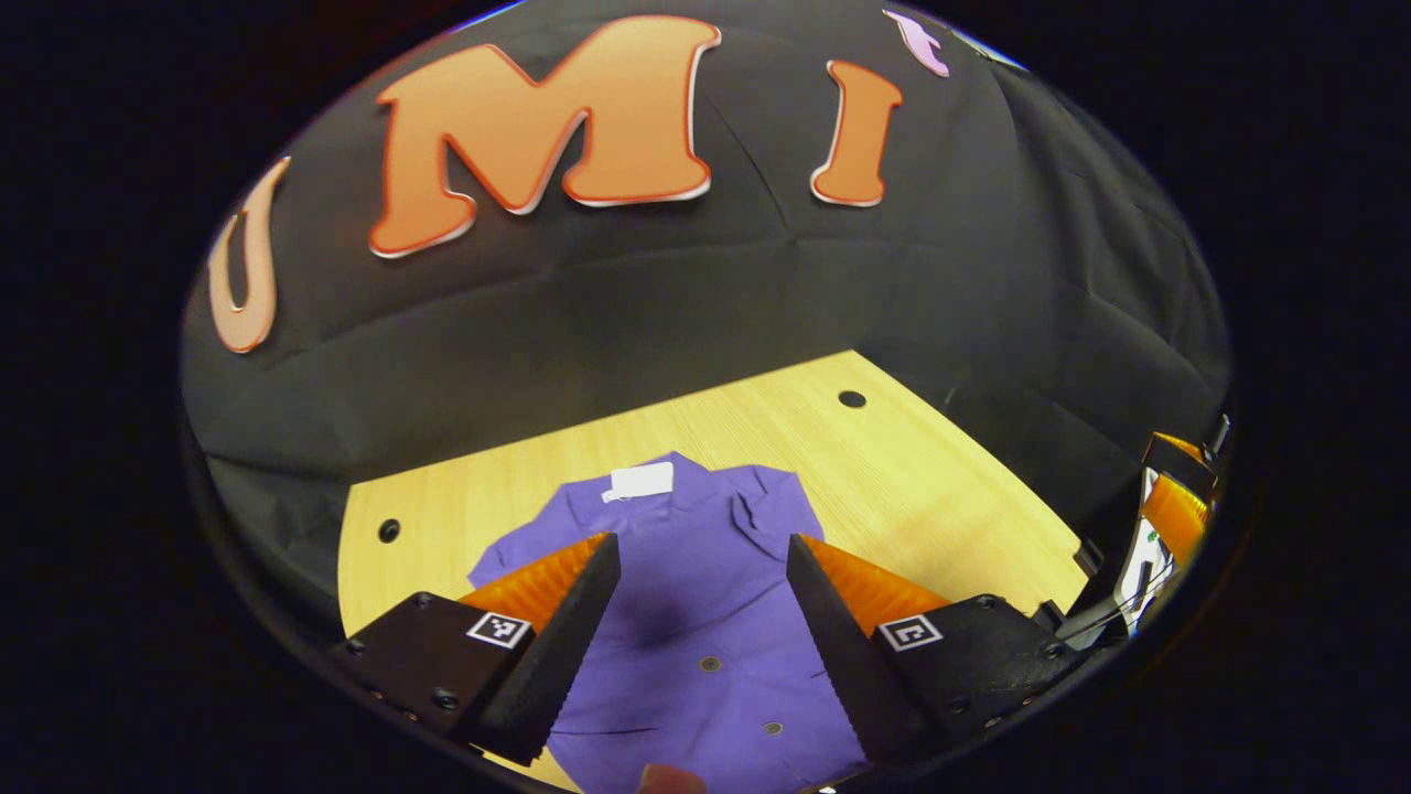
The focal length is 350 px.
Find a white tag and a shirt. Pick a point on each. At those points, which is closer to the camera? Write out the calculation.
White tag: pixel (642, 481), depth ≈ 50.0 cm
Shirt: pixel (706, 596), depth ≈ 34.9 cm
Compare the depths: 34.9 < 50.0
Closer: shirt
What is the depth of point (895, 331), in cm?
69.2
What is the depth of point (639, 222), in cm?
34.1
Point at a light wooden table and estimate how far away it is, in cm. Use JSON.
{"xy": [948, 485], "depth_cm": 46.4}
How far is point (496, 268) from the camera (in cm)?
31.7
